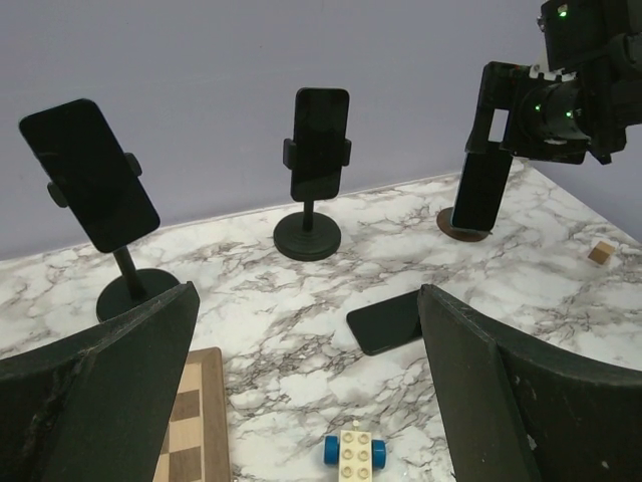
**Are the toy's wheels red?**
No, they're blue.

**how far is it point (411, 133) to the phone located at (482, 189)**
7.6 in

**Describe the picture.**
A gripper camera looks over a white marbled table with dark phones, some on stands, while another robot gripper at the upper right is at one of them.

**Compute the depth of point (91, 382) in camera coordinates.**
3.2 in

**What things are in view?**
Black phones, phone stands, a checkered board, a small block toy with blue wheels, a small brown block and robot grippers are in view.

